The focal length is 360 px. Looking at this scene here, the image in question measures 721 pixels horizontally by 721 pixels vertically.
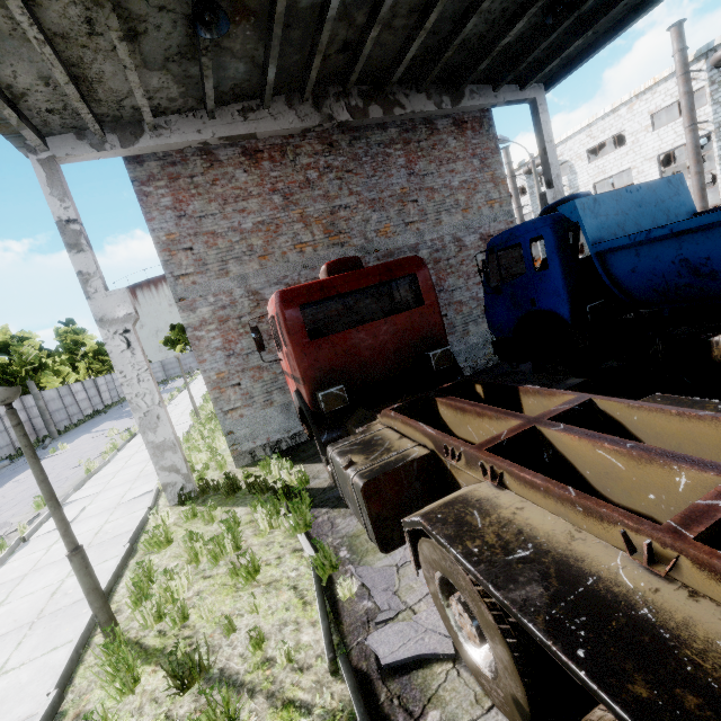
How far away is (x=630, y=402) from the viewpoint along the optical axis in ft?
10.1

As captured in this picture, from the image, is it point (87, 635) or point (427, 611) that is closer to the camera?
point (427, 611)

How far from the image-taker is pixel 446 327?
11.2 meters

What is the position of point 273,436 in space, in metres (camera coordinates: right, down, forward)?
(-2.33, 2.03, 9.61)

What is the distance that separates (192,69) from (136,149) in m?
2.07

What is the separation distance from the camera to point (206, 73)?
6.69 metres

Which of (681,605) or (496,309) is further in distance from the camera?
(496,309)

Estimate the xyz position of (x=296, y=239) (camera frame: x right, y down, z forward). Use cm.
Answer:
(-169, -322, 957)

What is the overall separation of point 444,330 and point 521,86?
913 cm

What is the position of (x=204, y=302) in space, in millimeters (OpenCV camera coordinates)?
(-3851, -1432, 8898)

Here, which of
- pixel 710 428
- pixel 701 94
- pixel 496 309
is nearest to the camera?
pixel 710 428

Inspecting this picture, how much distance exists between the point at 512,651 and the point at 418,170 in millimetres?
11268

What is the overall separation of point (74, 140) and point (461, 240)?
32.1ft

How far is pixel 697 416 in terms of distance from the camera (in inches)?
103

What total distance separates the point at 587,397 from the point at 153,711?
16.7ft

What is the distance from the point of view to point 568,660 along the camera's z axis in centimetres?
151

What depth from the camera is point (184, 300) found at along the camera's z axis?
8750mm

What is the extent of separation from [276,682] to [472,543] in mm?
2568

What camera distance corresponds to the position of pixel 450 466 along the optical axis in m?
3.56

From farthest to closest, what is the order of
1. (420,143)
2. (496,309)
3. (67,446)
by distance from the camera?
(67,446)
(420,143)
(496,309)

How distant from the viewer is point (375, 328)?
6262mm

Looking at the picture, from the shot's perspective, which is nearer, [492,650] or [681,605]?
[681,605]

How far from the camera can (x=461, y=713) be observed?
8.84 feet
